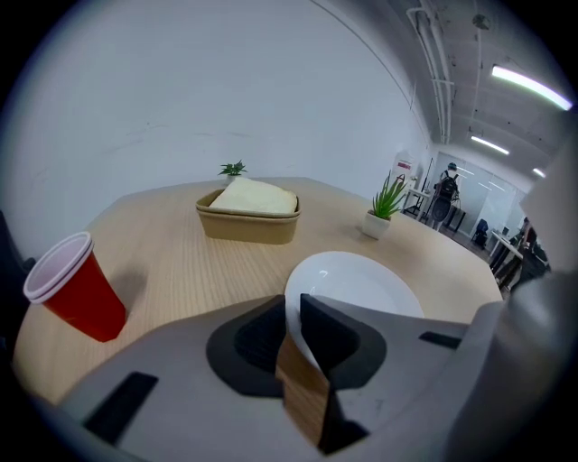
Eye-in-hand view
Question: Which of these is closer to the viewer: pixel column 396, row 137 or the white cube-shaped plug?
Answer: Not in view

Question: Pixel column 187, row 290 is how far from the camera?
Answer: 11.8 cm

Question: Is there a white plate in view? Reply YES or NO.
Answer: YES

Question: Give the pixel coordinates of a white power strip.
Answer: Not in this picture

